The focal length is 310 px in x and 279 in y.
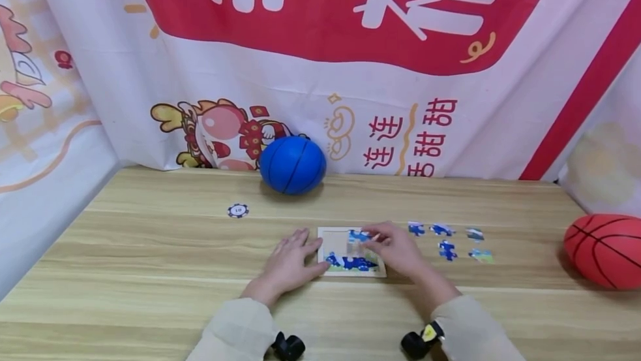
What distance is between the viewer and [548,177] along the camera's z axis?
29.40 inches

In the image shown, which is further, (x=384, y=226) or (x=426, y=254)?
(x=426, y=254)

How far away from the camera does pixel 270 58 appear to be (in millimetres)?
549

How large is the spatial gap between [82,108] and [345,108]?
510 millimetres

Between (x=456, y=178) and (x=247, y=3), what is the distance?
593 mm

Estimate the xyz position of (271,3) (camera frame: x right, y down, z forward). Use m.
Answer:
(-0.077, -0.310, 0.483)

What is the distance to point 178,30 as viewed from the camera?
517 millimetres

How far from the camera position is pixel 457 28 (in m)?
0.515

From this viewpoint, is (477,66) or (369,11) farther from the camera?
(477,66)

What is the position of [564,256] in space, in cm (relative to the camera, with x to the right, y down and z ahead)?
(42.8, 14.7, 55.7)

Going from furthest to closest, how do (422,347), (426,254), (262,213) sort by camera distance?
(262,213)
(426,254)
(422,347)

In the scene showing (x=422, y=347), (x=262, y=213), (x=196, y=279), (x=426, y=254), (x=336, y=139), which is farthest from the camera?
(x=336, y=139)

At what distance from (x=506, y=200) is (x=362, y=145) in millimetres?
336

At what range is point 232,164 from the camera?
0.713 m

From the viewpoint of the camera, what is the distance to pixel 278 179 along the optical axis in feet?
1.936

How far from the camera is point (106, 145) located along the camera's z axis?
67.3cm

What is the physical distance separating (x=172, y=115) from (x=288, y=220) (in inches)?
13.80

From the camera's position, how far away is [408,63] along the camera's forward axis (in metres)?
0.567

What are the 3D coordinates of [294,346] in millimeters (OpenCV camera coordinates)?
(-32, 227, 396)

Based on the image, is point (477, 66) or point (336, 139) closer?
point (477, 66)

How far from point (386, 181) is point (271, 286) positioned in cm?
39.0

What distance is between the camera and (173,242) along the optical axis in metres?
0.550

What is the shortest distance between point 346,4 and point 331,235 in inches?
17.01
